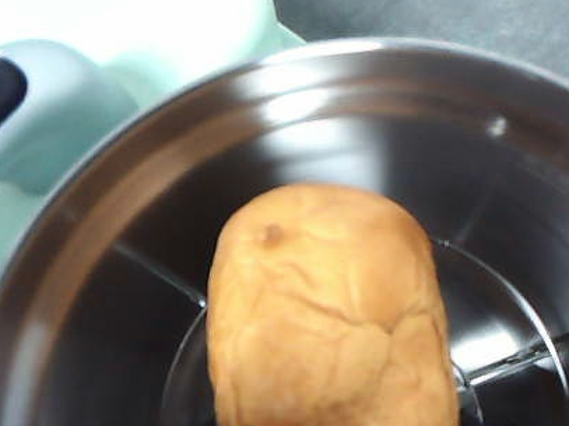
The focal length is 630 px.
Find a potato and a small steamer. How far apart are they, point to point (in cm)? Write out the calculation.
Potato: pixel (333, 370), depth ≈ 10.0 cm
Small steamer: pixel (37, 298), depth ≈ 12.3 cm
Difference in the image plane ≈ 5.9 cm
Depth difference = 12.3 - 10.0 = 2.3 cm
Total distance = √(difference in the image plane² + depth difference²) = √(5.9² + 2.3²) = 6.3 cm
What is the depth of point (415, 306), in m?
0.11
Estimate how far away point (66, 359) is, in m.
0.13
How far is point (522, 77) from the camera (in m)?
0.12
